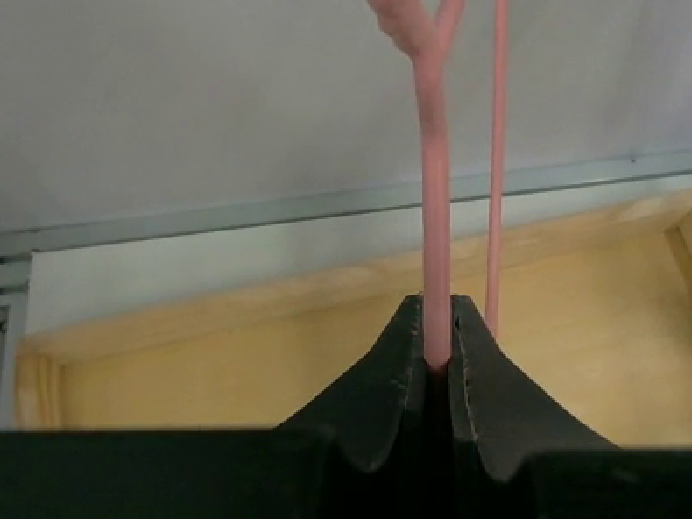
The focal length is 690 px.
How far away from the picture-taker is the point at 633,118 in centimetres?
57.4

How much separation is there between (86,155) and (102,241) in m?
0.117

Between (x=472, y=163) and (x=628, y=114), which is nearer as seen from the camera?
(x=628, y=114)

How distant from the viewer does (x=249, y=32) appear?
443 millimetres

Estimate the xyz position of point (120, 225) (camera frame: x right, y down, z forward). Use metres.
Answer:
(-0.205, -0.032, 0.658)

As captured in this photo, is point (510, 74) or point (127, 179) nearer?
point (510, 74)

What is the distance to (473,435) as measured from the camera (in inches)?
2.95

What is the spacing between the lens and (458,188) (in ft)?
2.076

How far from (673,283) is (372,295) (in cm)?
26.0

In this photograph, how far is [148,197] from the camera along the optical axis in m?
0.630

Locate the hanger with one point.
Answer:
(430, 155)

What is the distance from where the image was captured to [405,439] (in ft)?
0.259

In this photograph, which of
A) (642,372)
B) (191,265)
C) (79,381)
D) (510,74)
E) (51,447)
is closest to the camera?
(51,447)

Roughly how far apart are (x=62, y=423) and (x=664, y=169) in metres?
0.569

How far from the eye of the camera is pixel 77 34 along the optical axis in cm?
43.5

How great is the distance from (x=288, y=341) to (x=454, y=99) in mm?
240

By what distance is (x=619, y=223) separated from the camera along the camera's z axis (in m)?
0.552

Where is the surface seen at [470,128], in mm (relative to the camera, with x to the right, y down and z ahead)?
(106, -111, 570)
